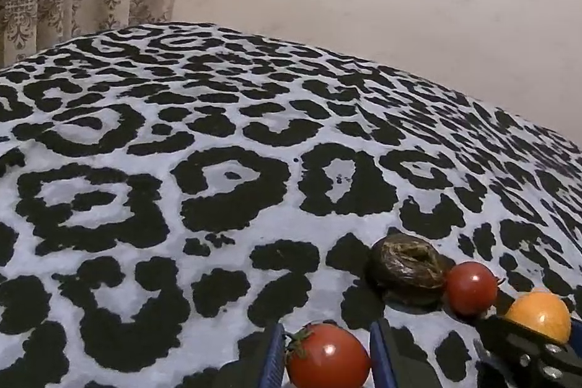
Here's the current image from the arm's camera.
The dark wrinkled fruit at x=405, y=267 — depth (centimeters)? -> 18.2 centimetres
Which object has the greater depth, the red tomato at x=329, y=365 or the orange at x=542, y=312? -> the orange
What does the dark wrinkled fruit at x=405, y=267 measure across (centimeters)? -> 4.1 centimetres
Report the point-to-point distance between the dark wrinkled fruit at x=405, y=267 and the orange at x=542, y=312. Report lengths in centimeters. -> 7.4 centimetres
